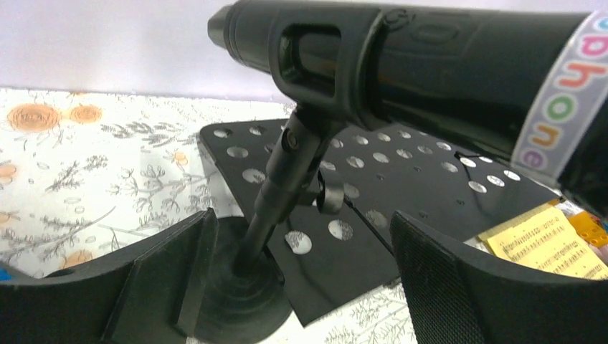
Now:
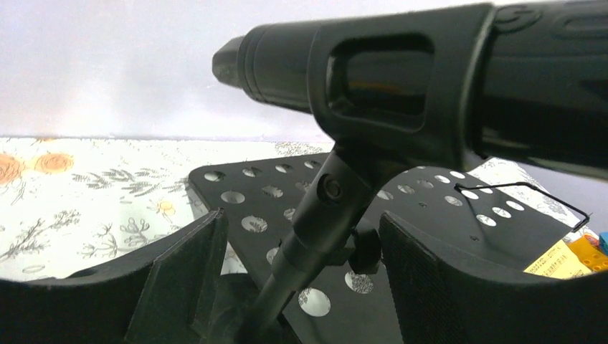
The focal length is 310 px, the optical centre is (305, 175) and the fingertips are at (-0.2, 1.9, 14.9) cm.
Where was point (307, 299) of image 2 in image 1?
[299, 244]
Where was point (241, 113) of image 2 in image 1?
[251, 74]
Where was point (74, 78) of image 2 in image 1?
[100, 38]
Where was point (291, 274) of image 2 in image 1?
[270, 211]
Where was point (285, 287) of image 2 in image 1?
[266, 222]
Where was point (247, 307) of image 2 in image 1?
[241, 242]
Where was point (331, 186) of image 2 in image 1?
[292, 138]
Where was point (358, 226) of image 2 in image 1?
[322, 175]
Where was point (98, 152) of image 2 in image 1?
[122, 106]
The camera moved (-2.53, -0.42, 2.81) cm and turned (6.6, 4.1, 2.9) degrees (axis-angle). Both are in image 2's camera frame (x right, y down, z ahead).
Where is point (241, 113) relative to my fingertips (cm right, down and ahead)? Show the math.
In image 1: (251, 74)
Lens distortion: small, but the point shifts too little to triangulate reliably
Depth ≈ 36.9 cm
Right of the camera = (x − centre x) × depth / focal length = (241 − 305) × 36.9 / 310 = -7.6 cm
Down from the camera = (y − centre y) × depth / focal length = (113 − 175) × 36.9 / 310 = -7.4 cm
From the fingertips = (right, down, depth) − fingertips = (-7.6, -7.4, 36.9) − (-0.2, 1.9, 14.9) = (-7.4, -9.3, 22.0) cm
If I closed now, would that point be between the fingertips? no
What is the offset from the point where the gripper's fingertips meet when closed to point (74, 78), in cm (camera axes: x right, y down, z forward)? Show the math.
In image 1: (100, 38)
Lens distortion: small
With the camera's turn undone = (100, 38) rotated by (-6.6, -4.1, -2.9) degrees = (70, 84)
Parallax in y = 84 − 78 = 6 px, too small to triangulate
Depth ≈ 26.4 cm
Right of the camera ≈ -20.0 cm
Down from the camera ≈ -8.4 cm
From the fingertips = (right, down, depth) − fingertips = (-20.0, -8.4, 26.4) − (-0.2, 1.9, 14.9) = (-19.8, -10.3, 11.5) cm
If I closed now, would that point be between the fingertips? no
